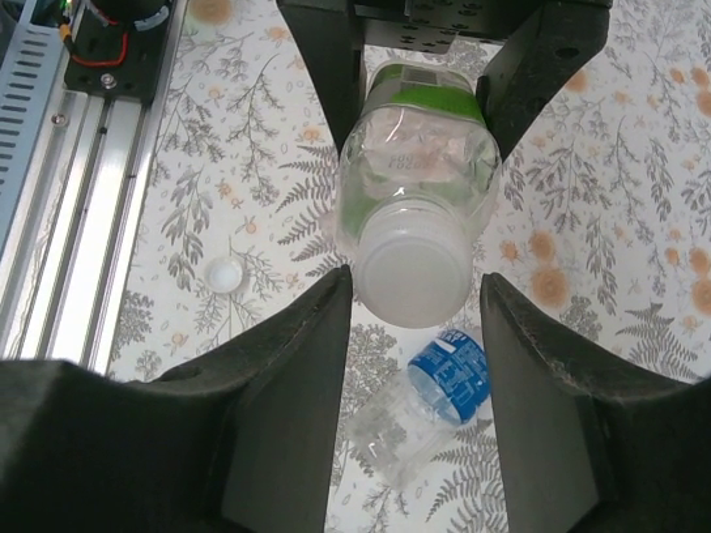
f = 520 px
Question: Flicking between left and right images of a stereo camera here, which would appear to jump more: the white cap at (x=408, y=271) or the blue-labelled bottle at (x=447, y=380)?
[1] the blue-labelled bottle
[2] the white cap
Answer: [2] the white cap

Question: Compared with the blue-labelled bottle at (x=447, y=380), does the white cap at (x=408, y=271) need the focus ring turned more toward minimum focus?
[1] no
[2] yes
Answer: [2] yes

